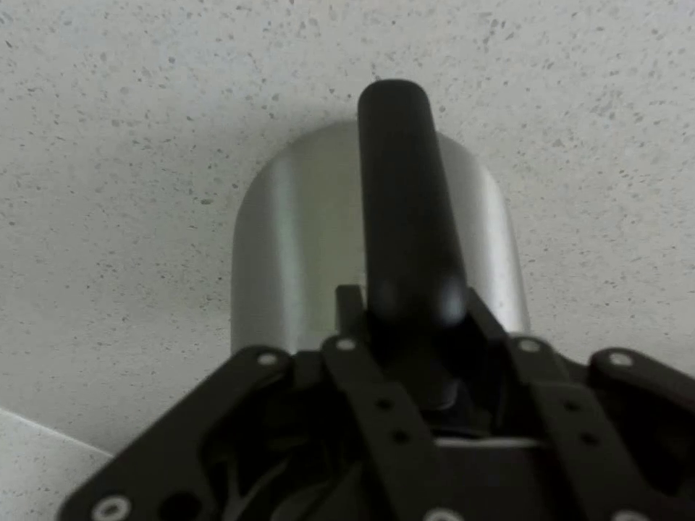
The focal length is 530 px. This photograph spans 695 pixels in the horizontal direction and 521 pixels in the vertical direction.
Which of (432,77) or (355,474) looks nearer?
(355,474)

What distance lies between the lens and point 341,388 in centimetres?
10.4

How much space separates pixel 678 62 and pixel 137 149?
10.71 inches

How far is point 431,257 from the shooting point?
0.483ft

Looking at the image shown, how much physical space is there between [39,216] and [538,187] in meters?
0.296

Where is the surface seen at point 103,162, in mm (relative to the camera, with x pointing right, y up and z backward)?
(-137, 55, -288)

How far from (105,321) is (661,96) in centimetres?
36.7

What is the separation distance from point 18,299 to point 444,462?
37.1cm

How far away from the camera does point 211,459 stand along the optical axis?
0.092 m

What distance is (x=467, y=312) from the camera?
0.151 metres

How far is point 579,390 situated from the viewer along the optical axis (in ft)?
0.344

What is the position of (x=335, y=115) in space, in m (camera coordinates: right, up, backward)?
(-0.007, 0.075, -0.275)

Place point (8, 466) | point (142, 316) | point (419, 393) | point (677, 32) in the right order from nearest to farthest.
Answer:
point (419, 393), point (677, 32), point (142, 316), point (8, 466)

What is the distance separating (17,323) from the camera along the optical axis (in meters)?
0.375

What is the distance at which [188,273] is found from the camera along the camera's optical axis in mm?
346

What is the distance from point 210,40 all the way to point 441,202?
6.02 inches

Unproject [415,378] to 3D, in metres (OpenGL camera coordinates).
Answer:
(0.018, -0.032, -0.145)

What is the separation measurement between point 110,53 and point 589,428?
0.255m

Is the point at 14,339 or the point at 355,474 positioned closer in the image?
the point at 355,474

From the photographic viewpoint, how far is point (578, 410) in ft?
0.323

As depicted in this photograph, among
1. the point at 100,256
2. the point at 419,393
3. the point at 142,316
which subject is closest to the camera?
the point at 419,393

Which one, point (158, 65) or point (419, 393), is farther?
point (158, 65)

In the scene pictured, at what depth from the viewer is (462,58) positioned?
0.845 ft
